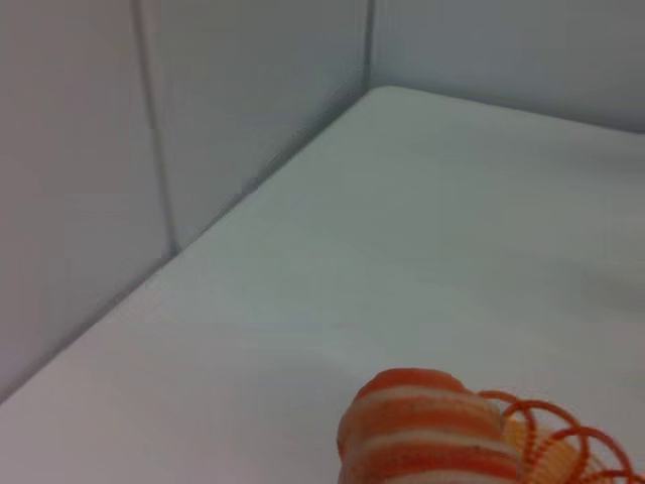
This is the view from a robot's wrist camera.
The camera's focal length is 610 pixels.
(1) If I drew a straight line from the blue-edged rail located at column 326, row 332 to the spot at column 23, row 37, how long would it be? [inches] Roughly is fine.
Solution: I can't tell, because I don't see any blue-edged rail.
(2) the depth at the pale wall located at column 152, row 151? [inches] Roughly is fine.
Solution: 19 inches.
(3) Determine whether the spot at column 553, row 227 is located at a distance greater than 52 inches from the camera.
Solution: Nope.
